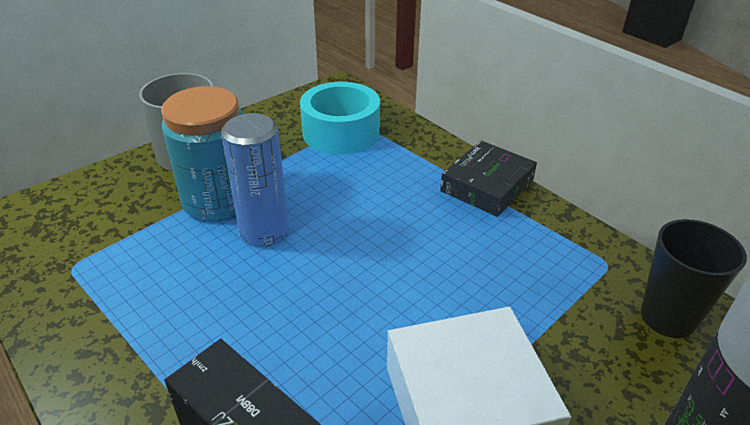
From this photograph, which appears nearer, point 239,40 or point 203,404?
point 203,404

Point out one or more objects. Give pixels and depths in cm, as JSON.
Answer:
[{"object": "box", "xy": [488, 177], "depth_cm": 69.9}, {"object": "can", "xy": [256, 178], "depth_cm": 58.8}]

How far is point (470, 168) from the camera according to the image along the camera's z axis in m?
0.712

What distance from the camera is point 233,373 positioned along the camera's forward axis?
12.88 inches

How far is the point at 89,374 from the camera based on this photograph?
52.5 cm

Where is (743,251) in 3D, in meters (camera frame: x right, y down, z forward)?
(0.308, 0.032, 0.515)

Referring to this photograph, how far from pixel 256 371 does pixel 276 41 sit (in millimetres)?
725

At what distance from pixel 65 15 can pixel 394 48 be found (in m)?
2.548

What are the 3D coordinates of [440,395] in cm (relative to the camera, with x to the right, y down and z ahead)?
(4.8, 13.4, 45.2)

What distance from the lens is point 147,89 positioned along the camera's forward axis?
736mm

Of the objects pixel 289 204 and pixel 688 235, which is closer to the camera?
pixel 688 235

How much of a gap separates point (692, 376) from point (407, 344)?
0.201 metres

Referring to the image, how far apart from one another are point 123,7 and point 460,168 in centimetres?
47.2

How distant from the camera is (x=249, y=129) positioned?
22.64 inches

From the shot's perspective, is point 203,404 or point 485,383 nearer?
point 203,404

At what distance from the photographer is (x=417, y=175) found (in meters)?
0.747

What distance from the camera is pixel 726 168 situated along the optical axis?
2.397 ft

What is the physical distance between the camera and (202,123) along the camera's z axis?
0.600 meters
